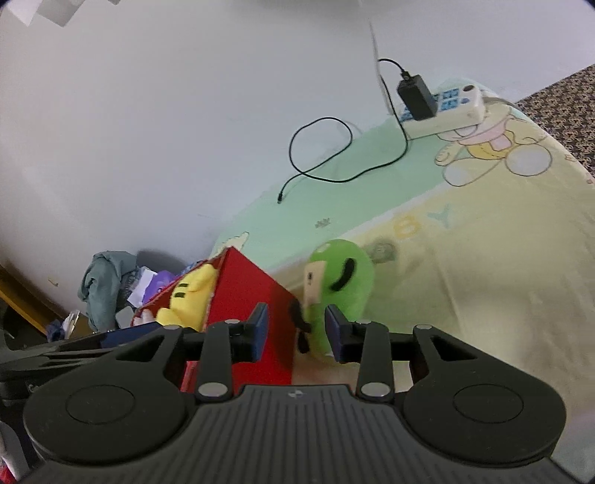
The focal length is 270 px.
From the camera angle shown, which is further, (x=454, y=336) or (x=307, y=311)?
(x=307, y=311)

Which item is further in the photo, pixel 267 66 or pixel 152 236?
pixel 152 236

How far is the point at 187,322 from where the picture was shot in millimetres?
253

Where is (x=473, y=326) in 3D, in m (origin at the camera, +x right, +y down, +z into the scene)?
(0.156, 0.075, 0.200)

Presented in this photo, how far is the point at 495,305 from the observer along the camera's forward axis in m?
0.195

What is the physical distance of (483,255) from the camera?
0.763ft

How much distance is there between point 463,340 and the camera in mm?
200

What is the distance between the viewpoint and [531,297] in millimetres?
171

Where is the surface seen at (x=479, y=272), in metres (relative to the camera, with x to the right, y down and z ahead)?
(0.177, 0.030, 0.226)

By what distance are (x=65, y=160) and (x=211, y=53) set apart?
67.4cm

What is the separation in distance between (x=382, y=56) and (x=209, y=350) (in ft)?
1.944

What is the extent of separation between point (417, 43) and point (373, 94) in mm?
158

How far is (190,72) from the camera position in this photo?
0.509 meters

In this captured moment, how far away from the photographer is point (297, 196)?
0.607 metres

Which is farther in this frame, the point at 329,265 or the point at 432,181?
the point at 432,181

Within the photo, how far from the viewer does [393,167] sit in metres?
0.431

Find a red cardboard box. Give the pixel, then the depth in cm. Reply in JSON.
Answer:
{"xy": [257, 294], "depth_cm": 32.5}

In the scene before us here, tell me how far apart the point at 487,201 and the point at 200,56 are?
0.601 meters
